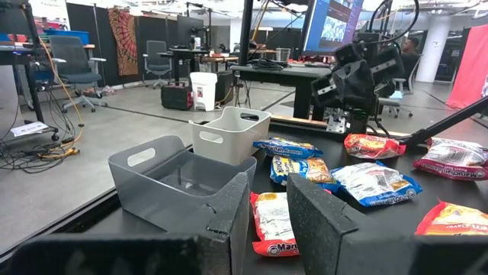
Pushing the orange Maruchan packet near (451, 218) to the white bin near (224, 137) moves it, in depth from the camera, farther
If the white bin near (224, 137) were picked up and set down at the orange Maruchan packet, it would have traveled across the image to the right.
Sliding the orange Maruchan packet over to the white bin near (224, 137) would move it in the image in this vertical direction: up.
